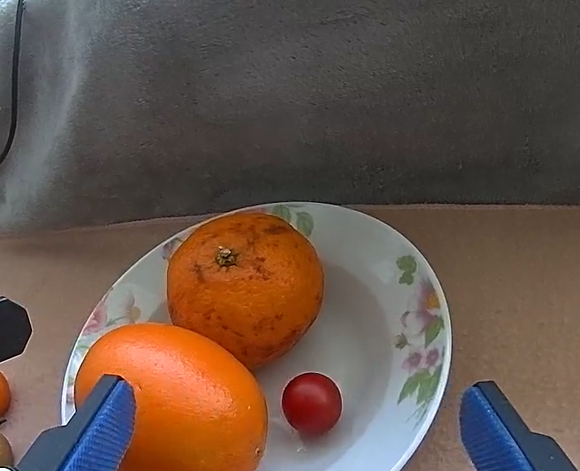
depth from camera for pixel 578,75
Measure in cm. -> 16.9
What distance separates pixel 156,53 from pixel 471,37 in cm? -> 14.3
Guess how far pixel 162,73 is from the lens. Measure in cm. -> 21.6
